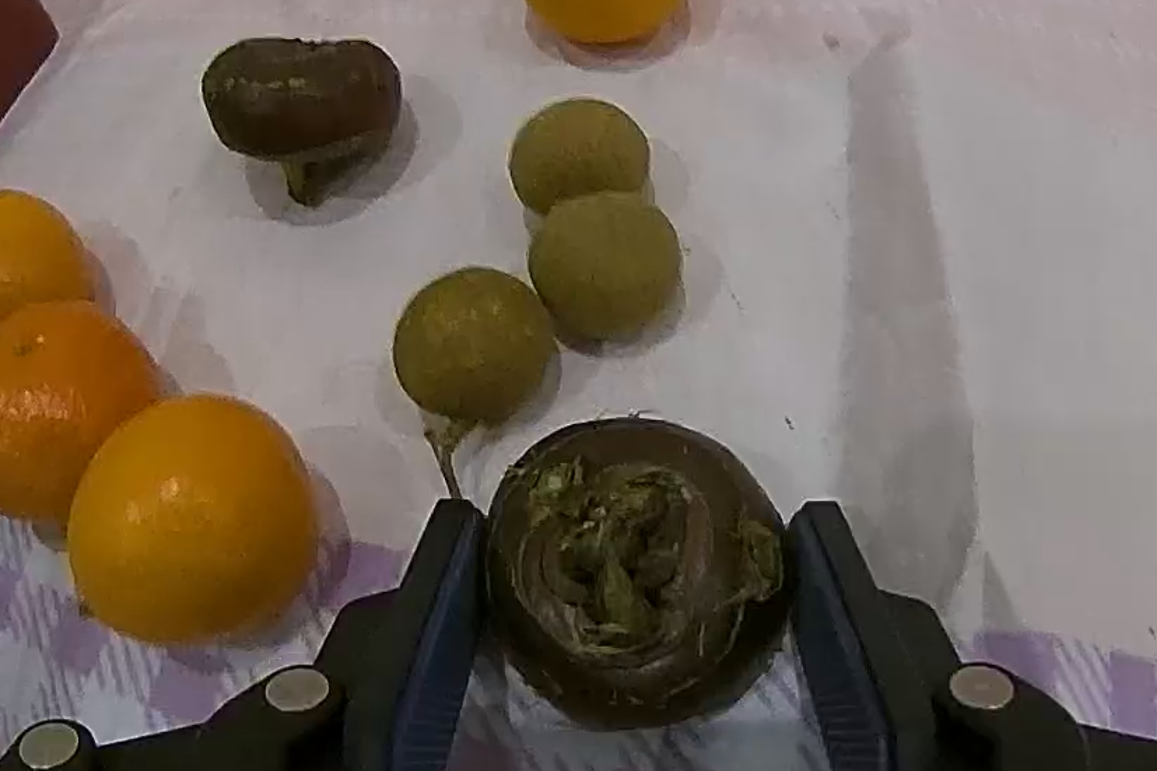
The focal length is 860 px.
**Question:** Estimate the dark wrinkled fruit @ (635, 577)'s real width, not how big it looks in the image. (Unit: centimeters) Just the number.
**Answer:** 3.8

**Question:** Camera-to-round orange @ (52, 374) range? (Unit: centimeters) Just the number.
**Answer:** 11.7

